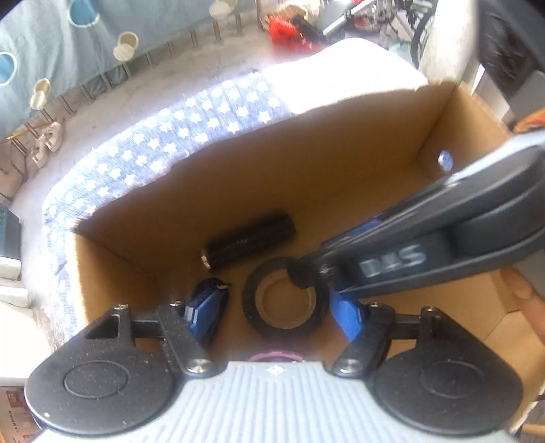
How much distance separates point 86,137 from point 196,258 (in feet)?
4.38

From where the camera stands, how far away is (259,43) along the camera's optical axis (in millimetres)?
1174

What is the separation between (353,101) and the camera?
130mm

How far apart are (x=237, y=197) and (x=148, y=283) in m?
0.10

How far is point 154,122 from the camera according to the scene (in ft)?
0.93

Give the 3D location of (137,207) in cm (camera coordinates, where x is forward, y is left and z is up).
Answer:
(12.5, 7.5, 1.6)

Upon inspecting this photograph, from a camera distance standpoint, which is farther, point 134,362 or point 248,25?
point 248,25

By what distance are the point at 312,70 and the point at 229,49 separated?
1229 millimetres

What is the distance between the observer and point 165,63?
1.17m

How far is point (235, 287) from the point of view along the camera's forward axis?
20.3 cm

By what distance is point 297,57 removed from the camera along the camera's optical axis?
1.09 m

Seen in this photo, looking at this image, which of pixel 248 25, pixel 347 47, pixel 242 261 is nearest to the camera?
pixel 242 261

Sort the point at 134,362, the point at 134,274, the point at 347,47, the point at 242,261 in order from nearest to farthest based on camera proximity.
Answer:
the point at 134,362, the point at 134,274, the point at 242,261, the point at 347,47

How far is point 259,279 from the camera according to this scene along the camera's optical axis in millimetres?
196

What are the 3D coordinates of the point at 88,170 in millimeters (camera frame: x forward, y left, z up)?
(267, 249, 87)

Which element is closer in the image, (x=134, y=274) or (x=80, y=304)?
(x=80, y=304)

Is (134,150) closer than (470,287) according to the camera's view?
No

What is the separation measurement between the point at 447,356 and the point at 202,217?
0.16 m

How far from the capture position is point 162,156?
26.2 centimetres

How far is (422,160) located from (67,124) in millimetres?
1764

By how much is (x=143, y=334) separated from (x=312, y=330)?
0.428 ft

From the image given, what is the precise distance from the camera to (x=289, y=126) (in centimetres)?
12.8

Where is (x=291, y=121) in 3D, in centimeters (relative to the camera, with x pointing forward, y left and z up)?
(12.6, -0.9, 6.0)
